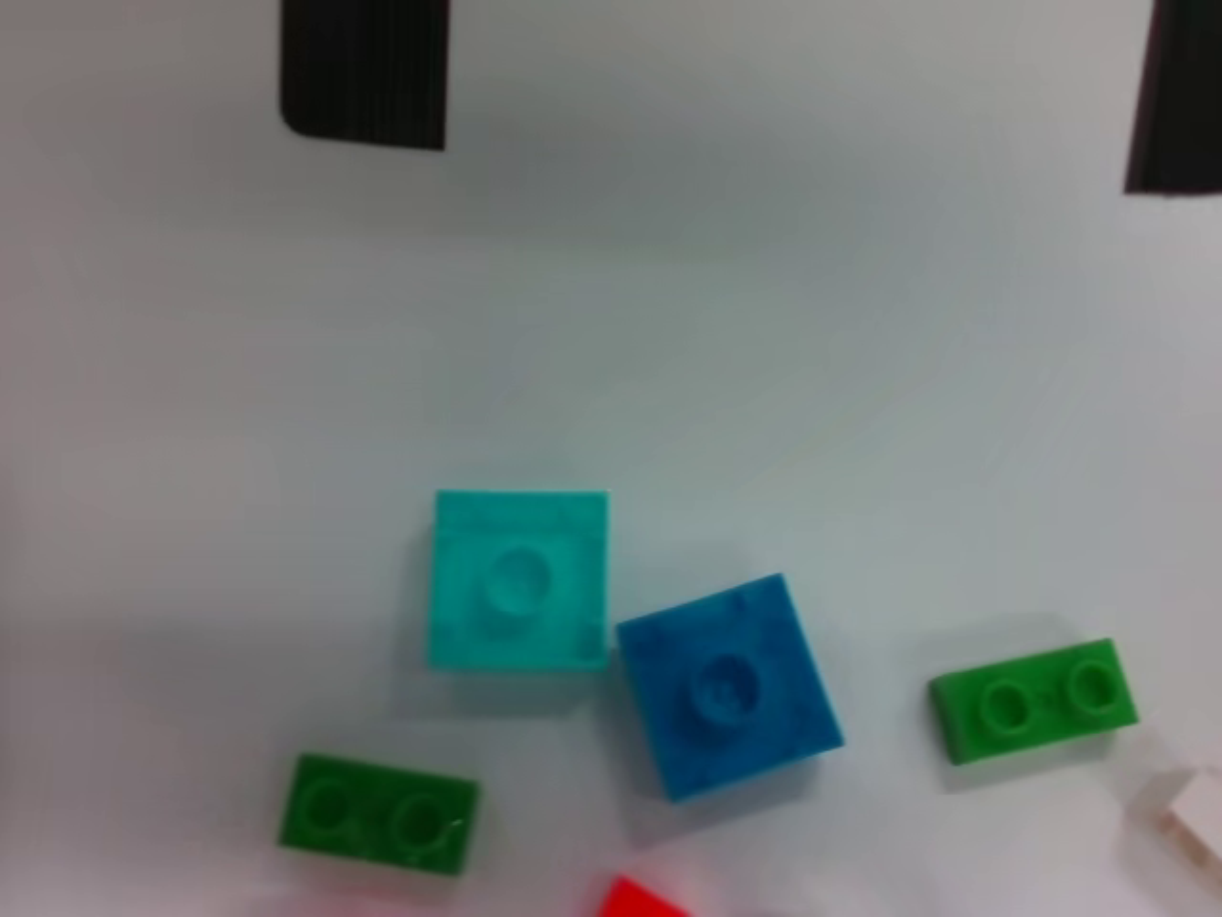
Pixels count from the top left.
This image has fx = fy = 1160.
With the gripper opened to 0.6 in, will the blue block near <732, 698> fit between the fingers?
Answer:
nope
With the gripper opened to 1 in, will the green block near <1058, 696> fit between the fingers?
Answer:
yep
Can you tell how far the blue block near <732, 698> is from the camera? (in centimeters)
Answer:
20.2 cm
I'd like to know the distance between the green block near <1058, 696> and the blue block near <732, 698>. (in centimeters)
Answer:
5.7 cm
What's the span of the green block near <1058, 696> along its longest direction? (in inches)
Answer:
1.3 in
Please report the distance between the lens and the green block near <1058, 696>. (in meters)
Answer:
0.205 m
